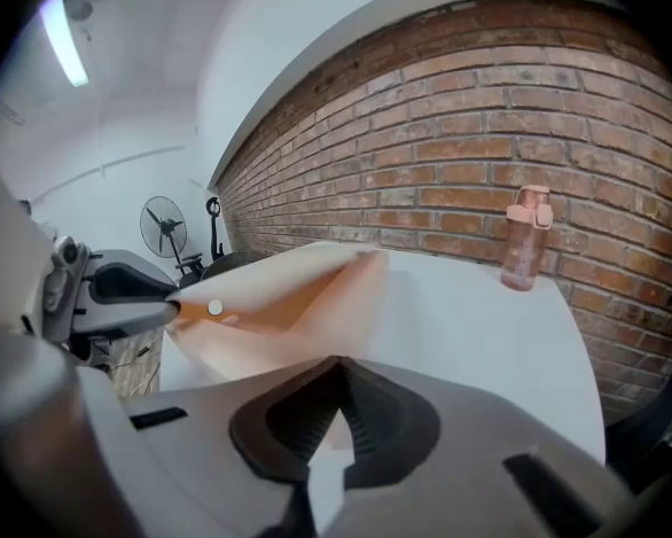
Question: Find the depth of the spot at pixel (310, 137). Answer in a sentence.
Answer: The camera is 0.604 meters from the spot at pixel (310, 137).

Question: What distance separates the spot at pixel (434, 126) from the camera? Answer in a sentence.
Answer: That's 0.316 meters.

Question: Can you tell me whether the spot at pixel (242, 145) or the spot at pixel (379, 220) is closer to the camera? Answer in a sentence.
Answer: It's the spot at pixel (379, 220).

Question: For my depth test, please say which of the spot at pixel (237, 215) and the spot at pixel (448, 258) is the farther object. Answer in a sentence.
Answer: The spot at pixel (237, 215) is the farther one.

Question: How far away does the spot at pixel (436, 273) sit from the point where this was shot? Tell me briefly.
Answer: Somewhere near 0.348 meters.

